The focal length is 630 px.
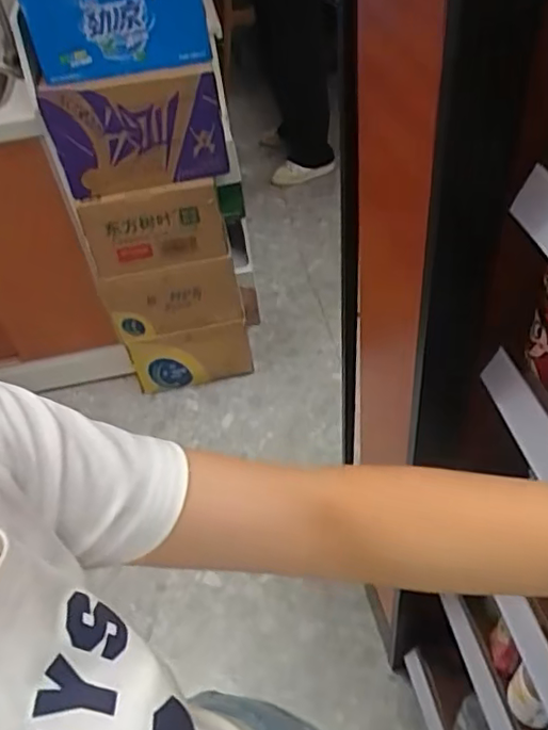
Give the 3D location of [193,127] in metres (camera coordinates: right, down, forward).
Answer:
(-0.196, -0.581, 1.536)

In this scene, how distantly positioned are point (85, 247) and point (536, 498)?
1.600m

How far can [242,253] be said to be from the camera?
84.85 inches

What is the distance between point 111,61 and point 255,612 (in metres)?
1.357

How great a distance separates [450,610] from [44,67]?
4.588ft

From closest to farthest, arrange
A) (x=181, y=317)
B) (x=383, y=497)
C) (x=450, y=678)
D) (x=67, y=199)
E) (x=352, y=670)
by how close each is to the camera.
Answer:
(x=383, y=497)
(x=450, y=678)
(x=352, y=670)
(x=67, y=199)
(x=181, y=317)

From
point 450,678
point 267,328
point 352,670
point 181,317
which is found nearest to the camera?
point 450,678

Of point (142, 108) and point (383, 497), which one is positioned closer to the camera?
point (383, 497)

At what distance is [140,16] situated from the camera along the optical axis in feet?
4.668

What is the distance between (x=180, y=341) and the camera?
1.945m

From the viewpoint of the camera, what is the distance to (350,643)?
1.483 meters

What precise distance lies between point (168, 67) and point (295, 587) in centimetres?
132.0

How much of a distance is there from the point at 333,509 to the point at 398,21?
0.383m

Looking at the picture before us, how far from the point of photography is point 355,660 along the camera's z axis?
1.447 m

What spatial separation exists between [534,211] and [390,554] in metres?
0.287

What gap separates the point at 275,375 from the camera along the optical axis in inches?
86.18

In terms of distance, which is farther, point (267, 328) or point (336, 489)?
point (267, 328)

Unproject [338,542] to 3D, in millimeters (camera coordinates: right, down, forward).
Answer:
(35, 96, 342)

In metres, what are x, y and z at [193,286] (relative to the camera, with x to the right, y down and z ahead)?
(-0.232, -0.228, 1.825)

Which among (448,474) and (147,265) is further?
(147,265)

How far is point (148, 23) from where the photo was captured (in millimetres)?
1434

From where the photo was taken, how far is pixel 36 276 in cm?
177.1

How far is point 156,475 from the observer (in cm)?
31.6
